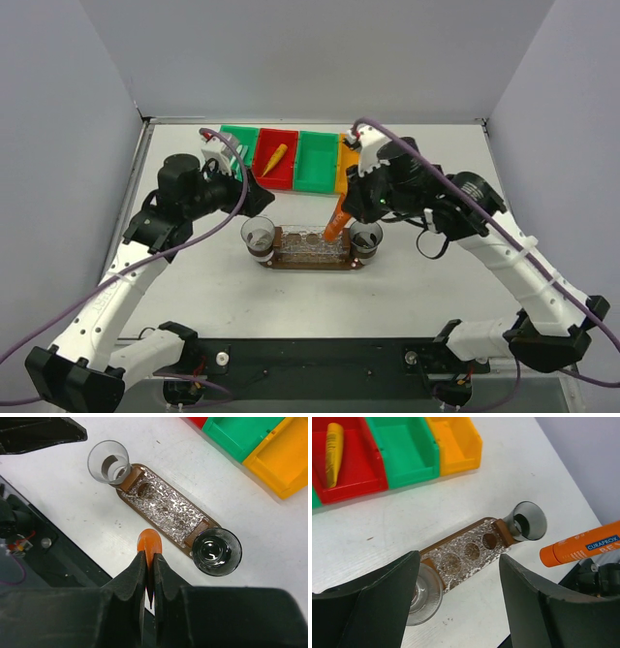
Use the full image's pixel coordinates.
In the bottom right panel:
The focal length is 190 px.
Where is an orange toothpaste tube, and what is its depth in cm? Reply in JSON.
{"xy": [586, 545], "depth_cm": 21.2}
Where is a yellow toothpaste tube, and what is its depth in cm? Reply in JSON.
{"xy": [333, 453], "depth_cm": 35.7}
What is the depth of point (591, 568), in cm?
58.7
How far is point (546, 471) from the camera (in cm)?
65.6
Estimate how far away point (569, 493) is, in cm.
67.5
